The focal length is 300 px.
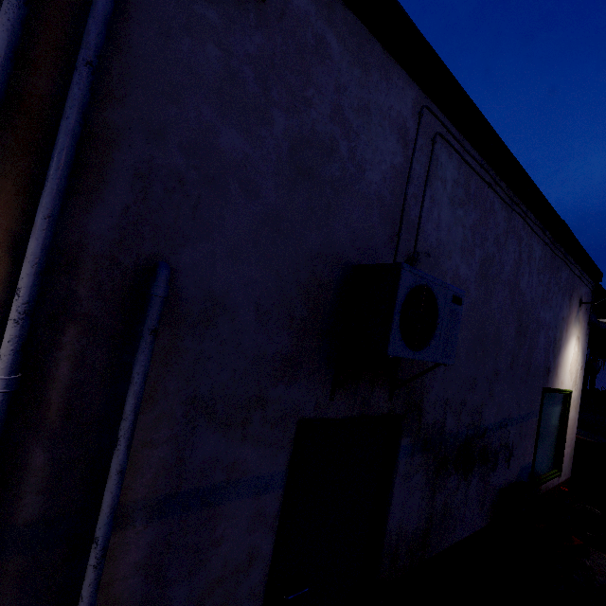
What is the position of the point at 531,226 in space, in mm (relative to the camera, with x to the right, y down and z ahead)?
(3001, -1000, 3977)

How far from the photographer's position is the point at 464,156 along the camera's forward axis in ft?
9.46

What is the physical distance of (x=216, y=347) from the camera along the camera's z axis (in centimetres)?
154

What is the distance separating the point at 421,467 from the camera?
2.77 metres

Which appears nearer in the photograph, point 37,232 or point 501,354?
point 37,232

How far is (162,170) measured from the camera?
1.34m

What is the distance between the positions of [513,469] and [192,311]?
4.94m

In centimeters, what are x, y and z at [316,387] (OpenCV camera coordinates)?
(9, 55, 196)

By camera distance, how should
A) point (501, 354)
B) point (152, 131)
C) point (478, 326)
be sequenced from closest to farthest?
point (152, 131) < point (478, 326) < point (501, 354)

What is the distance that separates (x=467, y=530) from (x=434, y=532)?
790mm

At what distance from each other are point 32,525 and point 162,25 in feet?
6.86

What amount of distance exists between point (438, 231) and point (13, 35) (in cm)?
276

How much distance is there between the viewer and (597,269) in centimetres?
607

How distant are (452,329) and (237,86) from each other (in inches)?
76.9

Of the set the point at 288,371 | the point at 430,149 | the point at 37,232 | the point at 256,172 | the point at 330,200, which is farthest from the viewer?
the point at 430,149

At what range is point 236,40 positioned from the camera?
1503 mm

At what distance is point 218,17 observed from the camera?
1444 mm

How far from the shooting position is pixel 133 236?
4.23 feet

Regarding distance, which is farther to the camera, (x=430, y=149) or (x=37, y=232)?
(x=430, y=149)

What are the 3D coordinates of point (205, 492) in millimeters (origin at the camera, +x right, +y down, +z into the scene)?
(-498, 974, 1555)

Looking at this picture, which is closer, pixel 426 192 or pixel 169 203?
pixel 169 203

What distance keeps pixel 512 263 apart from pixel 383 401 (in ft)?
8.80

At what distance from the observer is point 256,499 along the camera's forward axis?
1736 mm
